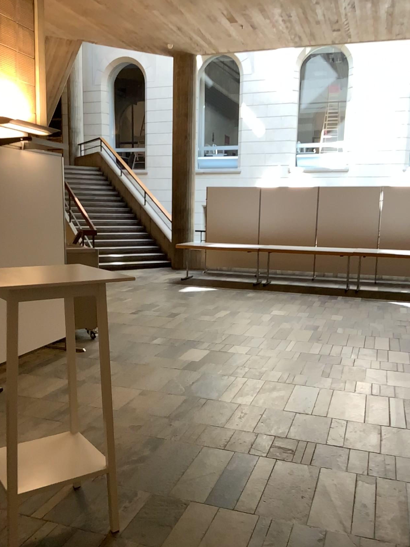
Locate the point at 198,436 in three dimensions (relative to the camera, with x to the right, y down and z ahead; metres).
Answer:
(-0.04, 1.06, 3.40)

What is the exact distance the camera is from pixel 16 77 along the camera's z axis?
15.8ft

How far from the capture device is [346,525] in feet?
8.10

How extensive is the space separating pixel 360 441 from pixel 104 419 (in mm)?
1719

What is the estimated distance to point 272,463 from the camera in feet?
10.0

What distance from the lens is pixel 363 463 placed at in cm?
308

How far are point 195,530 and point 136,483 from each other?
520mm

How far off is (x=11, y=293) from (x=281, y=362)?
10.7 feet

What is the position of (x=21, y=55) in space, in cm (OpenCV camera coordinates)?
(-171, -203, 486)

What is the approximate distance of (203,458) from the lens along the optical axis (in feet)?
10.2

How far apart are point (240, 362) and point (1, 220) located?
245cm

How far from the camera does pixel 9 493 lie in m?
2.15

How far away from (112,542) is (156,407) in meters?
1.58

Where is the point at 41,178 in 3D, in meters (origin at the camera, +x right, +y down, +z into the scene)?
(-1.52, -0.88, 4.85)

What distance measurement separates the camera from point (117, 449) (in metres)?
3.20

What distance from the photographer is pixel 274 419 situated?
370 centimetres

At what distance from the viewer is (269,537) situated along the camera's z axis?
2.36 metres
